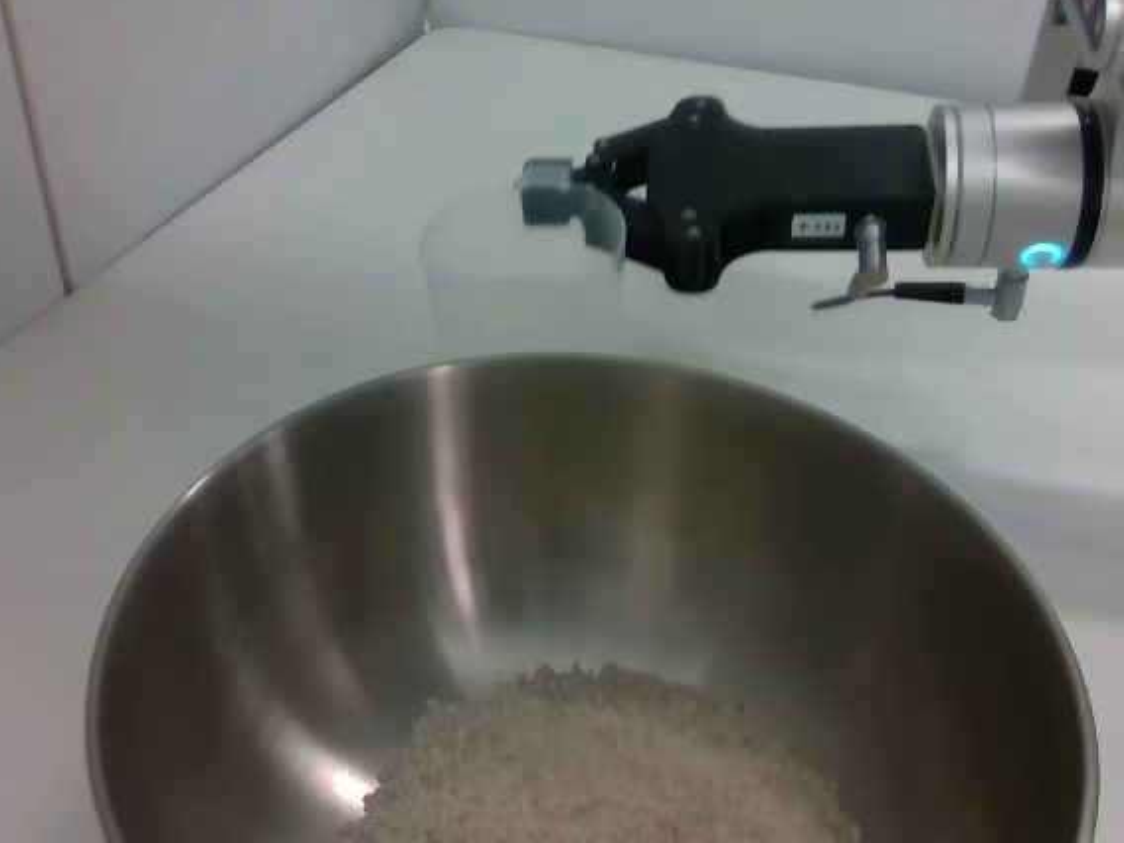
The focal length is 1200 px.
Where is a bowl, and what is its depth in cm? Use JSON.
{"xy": [454, 485], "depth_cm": 37.6}
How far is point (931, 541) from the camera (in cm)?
32.7
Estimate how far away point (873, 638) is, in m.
0.339
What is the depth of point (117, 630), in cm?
28.0
